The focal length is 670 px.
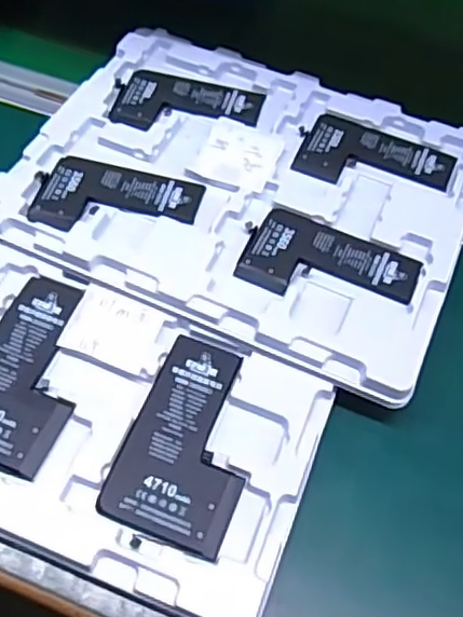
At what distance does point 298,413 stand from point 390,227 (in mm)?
135

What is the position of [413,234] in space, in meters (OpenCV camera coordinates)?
(0.111, -0.045, 0.412)

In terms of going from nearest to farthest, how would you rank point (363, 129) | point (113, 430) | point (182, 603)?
point (182, 603) → point (113, 430) → point (363, 129)

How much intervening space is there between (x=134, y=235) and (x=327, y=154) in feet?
0.474

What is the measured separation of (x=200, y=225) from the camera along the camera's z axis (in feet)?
1.349

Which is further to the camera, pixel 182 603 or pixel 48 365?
pixel 48 365

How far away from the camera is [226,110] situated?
468mm

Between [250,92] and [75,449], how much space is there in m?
0.283

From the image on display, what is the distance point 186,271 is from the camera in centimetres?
38.9

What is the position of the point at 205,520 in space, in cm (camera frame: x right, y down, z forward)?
(-1.3, 10.4, 33.2)

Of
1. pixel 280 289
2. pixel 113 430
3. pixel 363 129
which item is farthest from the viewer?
pixel 363 129

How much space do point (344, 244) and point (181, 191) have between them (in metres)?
0.107

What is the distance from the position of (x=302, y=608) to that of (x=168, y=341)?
154 mm

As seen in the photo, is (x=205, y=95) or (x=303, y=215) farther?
(x=205, y=95)

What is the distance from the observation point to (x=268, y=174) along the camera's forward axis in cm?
43.4

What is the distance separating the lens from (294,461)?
1.146ft

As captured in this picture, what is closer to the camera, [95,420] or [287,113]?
[95,420]

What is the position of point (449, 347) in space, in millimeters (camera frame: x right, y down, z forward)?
(133, 24, 415)

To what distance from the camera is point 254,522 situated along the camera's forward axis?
0.333 m

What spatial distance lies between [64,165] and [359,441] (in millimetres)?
250

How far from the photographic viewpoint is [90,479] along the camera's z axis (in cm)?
33.9

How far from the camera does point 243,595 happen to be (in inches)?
12.31

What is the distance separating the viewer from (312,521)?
1.159ft
